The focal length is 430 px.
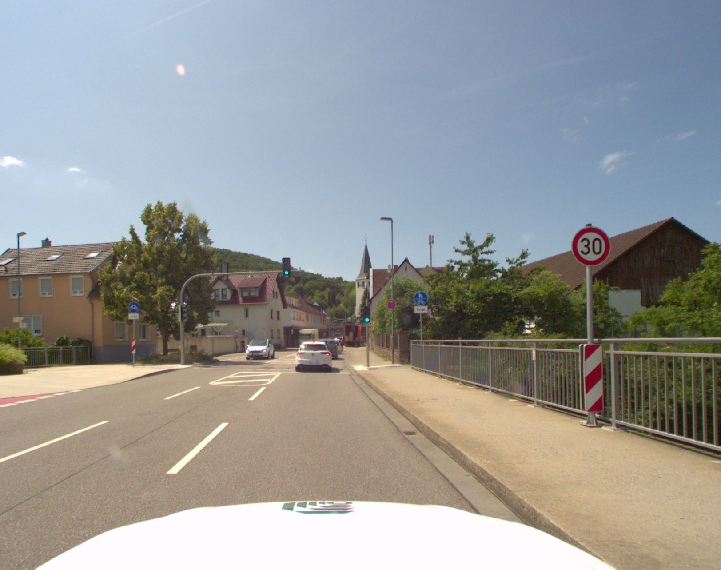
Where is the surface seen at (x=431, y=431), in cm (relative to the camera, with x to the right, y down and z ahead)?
(110, 228, 671)

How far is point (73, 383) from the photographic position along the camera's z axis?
44.6ft

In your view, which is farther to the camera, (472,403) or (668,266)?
(668,266)

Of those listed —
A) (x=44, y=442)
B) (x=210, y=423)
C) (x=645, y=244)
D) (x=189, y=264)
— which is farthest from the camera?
(x=645, y=244)

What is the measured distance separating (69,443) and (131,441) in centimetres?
90

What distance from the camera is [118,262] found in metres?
26.9

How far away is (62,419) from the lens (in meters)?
7.60

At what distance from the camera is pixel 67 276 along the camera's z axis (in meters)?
29.9

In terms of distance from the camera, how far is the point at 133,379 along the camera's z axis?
15.1 m

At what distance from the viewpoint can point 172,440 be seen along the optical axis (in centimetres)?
606

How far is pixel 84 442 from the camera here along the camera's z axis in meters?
5.82

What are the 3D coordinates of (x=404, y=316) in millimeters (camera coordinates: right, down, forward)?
(2508, 1912, 26132)

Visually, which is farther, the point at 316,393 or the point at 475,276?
the point at 475,276

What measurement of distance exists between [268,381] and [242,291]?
4964cm

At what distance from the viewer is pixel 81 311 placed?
2967cm

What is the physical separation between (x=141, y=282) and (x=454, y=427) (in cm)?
2522

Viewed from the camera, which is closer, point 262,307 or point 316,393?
point 316,393

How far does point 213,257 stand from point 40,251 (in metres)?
16.8

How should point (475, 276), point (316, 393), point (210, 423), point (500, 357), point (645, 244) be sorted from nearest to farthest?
point (210, 423) < point (500, 357) < point (316, 393) < point (475, 276) < point (645, 244)

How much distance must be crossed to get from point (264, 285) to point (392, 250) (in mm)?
41883

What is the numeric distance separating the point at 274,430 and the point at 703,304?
1069 inches

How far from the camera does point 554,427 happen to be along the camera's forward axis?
6.62 metres

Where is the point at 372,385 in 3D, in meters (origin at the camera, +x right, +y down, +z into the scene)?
(0.35, 3.24, 13.90)
